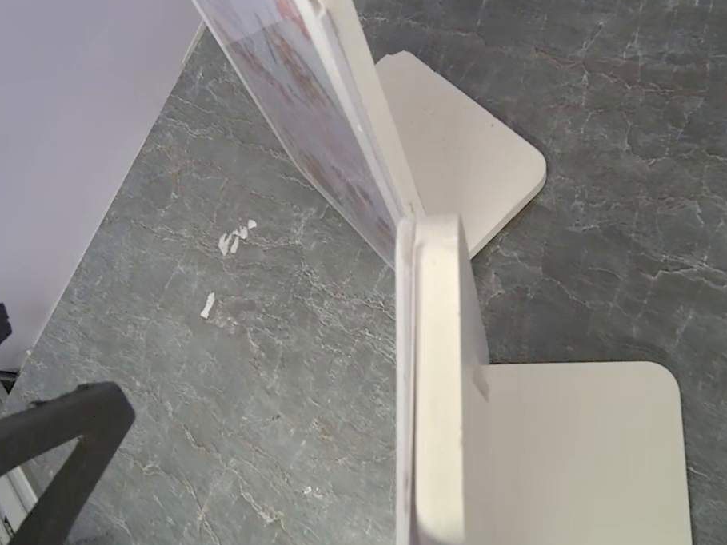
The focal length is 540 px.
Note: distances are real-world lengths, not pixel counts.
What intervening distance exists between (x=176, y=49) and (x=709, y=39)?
439 mm

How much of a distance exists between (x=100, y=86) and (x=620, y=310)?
0.46 metres

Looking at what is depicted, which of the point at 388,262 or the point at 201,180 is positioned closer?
the point at 388,262

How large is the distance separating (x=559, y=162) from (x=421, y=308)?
23.9 centimetres

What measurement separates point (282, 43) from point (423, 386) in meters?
0.14

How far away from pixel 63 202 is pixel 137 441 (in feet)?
0.74

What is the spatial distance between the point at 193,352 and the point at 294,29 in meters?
0.30

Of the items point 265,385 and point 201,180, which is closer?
point 265,385

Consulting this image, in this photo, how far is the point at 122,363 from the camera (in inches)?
18.14

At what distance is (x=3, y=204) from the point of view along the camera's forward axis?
489 mm

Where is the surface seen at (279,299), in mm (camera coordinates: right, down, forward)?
(-59, 20, 390)

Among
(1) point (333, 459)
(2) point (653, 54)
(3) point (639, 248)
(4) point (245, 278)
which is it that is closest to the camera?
(3) point (639, 248)

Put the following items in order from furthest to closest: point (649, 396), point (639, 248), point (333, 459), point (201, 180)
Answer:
point (201, 180), point (333, 459), point (639, 248), point (649, 396)

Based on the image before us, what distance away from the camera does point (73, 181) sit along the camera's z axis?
0.52 m

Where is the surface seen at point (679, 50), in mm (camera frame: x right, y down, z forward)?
(171, -110, 293)

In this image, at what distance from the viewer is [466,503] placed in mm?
94

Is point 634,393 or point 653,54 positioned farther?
point 653,54

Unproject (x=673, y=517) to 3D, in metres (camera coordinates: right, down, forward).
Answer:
(0.148, 0.109, 0.238)

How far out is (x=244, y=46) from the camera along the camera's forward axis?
10.24 inches

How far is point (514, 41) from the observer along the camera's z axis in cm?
34.4

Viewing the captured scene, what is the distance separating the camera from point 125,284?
480 mm

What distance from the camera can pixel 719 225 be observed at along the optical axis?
262mm

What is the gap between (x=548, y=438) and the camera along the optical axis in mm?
274
